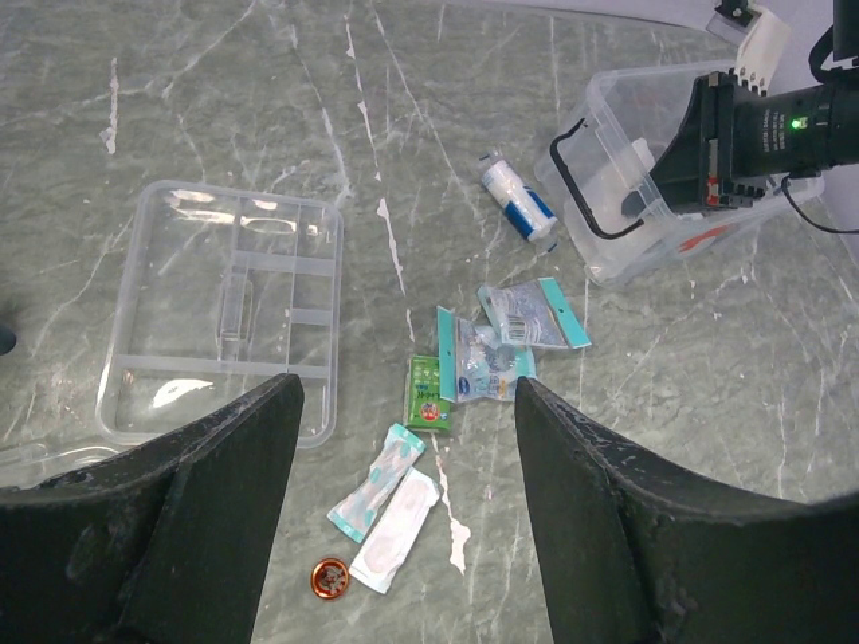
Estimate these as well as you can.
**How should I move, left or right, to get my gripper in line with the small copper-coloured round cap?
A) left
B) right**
A

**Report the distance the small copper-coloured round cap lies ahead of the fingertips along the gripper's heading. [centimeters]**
1.6 cm

